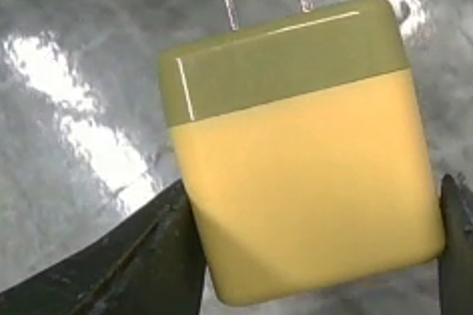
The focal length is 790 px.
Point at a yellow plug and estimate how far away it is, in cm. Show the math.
Location: (295, 117)
Endpoints: (173, 140), (413, 87)
Apparent size = √((413 - 173)² + (140 - 87)²) = 246 px
Actual size ≈ 4.1 cm
Depth = focal length · actual size / apparent size = 790 · 4.1 / 246 = 13.2 cm
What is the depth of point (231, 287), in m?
0.131
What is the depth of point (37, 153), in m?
0.199
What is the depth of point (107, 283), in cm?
9.5
